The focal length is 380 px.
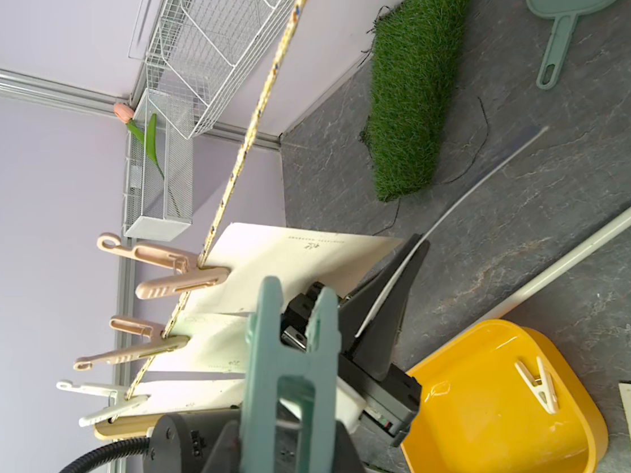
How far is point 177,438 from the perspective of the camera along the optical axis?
0.215 m

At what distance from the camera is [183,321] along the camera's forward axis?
0.877ft

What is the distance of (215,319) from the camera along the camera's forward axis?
27.9 centimetres

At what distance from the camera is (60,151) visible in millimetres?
770

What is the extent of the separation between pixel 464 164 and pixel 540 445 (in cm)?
34.4

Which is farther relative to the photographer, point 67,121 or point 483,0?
point 67,121

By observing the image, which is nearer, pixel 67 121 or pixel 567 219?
pixel 567 219

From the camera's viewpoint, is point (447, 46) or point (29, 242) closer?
point (447, 46)

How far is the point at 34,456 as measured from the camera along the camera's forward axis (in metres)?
0.637

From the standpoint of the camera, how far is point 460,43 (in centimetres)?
58.9

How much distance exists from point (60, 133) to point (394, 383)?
86.8 cm

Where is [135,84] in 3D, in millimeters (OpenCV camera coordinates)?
(-392, -309, 787)

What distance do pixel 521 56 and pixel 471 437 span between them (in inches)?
18.73

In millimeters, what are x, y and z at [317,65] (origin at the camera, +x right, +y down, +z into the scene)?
(1, -333, 791)

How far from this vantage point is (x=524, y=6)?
20.66 inches

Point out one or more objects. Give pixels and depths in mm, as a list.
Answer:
- teal clothespin (287, 365): 91 mm

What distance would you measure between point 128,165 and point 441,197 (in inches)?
25.75

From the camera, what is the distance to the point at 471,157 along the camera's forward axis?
0.571 m
